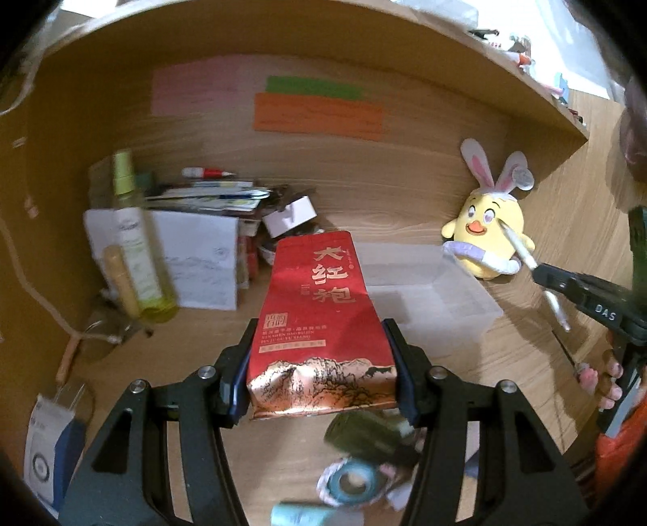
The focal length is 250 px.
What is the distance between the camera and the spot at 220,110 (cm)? about 30.5 cm
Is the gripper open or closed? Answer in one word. Open
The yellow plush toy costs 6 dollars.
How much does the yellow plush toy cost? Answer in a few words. 6 dollars
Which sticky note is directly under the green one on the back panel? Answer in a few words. The orange sticky note
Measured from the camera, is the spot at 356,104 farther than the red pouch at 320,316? yes
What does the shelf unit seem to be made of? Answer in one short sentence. It seems to be made of wood.
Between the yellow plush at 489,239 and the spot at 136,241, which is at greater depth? the yellow plush at 489,239
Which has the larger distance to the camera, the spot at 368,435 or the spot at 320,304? the spot at 368,435
